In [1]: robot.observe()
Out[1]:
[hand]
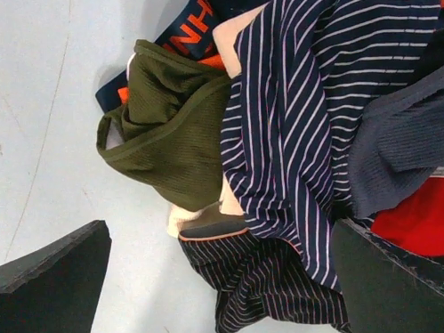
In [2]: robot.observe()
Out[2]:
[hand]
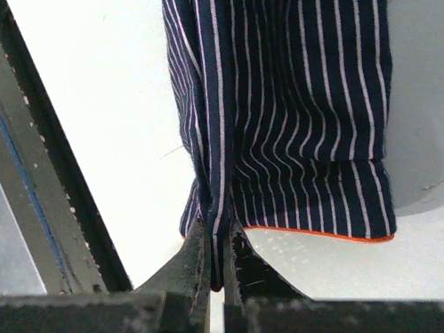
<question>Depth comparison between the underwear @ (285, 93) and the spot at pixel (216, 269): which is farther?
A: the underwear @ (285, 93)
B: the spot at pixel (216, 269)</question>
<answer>A: the underwear @ (285, 93)</answer>
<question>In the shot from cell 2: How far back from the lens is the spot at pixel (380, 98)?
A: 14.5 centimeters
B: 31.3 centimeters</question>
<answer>A: 14.5 centimeters</answer>
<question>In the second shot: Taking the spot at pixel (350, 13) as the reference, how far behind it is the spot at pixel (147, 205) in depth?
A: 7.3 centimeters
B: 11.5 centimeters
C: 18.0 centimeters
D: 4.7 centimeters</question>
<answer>B: 11.5 centimeters</answer>
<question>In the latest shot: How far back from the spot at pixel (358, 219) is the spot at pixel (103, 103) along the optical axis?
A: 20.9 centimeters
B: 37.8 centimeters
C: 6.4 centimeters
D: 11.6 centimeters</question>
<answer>D: 11.6 centimeters</answer>
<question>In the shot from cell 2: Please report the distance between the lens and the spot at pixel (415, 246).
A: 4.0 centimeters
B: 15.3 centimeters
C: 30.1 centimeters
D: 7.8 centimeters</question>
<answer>B: 15.3 centimeters</answer>
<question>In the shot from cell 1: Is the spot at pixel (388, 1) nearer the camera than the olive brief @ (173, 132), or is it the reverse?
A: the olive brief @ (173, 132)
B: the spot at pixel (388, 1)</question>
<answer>B: the spot at pixel (388, 1)</answer>
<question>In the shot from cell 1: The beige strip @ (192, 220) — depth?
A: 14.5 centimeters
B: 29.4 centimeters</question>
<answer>B: 29.4 centimeters</answer>
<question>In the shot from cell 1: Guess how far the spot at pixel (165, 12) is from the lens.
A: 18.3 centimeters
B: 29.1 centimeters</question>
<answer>B: 29.1 centimeters</answer>
